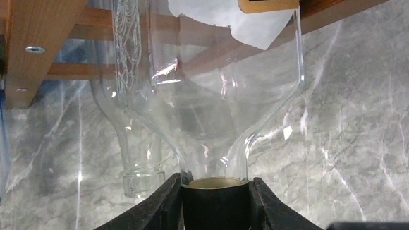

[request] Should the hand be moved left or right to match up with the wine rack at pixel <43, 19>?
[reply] Left.
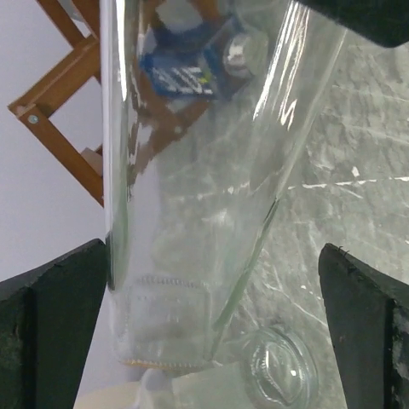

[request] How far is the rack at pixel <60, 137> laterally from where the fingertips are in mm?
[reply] Left: 162 mm.
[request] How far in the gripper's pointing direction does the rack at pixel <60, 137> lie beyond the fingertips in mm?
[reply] About 199 mm.
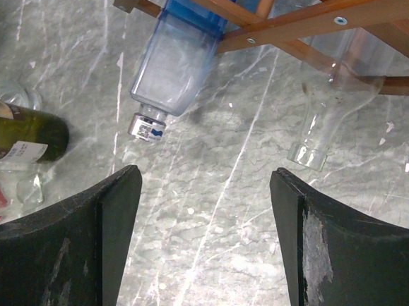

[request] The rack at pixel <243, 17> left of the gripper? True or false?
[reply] False.
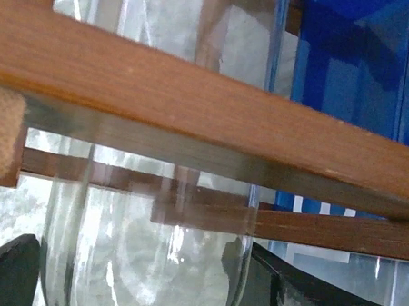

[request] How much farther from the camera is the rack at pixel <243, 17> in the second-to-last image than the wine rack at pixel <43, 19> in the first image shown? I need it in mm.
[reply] 142 mm.
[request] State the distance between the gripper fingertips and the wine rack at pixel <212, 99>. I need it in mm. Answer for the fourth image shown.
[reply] About 106 mm.
